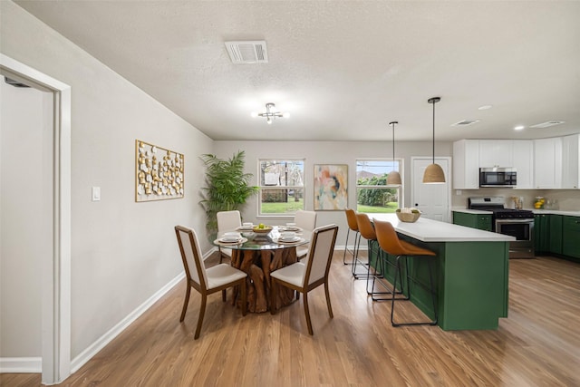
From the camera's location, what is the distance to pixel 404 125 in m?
3.80

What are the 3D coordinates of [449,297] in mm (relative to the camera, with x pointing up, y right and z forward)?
(-966, 1474, 2135)

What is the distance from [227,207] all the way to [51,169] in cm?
288

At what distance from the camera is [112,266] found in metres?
2.06

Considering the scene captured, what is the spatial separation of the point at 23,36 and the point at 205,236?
354cm

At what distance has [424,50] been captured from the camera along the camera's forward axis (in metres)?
1.74

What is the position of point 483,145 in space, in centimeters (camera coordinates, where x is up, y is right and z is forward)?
(99, 399, 475)

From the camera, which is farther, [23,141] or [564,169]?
[564,169]

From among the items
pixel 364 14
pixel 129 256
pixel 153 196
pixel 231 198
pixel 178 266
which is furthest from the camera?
pixel 231 198

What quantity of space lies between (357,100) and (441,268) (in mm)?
2000

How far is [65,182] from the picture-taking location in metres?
1.60

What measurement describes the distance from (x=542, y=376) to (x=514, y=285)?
1.96 m

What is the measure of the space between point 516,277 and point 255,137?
4.87m

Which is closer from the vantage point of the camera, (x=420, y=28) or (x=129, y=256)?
(x=420, y=28)

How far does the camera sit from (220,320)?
231 cm

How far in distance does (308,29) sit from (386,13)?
0.48 m

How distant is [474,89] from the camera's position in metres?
2.42

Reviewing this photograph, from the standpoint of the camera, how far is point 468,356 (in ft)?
5.96

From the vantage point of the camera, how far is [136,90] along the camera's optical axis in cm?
238

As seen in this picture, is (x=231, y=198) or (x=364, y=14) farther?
(x=231, y=198)

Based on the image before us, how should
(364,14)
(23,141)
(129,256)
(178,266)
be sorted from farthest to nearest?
(178,266) → (129,256) → (23,141) → (364,14)

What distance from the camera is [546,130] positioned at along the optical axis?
4.14 metres

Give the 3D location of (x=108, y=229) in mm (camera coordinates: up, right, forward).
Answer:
(-318, -1592, 2018)
